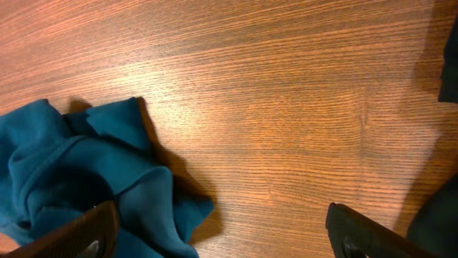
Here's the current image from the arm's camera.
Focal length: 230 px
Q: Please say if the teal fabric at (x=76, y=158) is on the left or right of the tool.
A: Left
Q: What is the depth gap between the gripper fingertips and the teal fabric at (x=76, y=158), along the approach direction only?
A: 13.1cm
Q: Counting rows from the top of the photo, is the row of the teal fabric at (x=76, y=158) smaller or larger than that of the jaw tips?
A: Smaller
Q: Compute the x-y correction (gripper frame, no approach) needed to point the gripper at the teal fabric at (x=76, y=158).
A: Left by 15.6cm, then down by 5.6cm
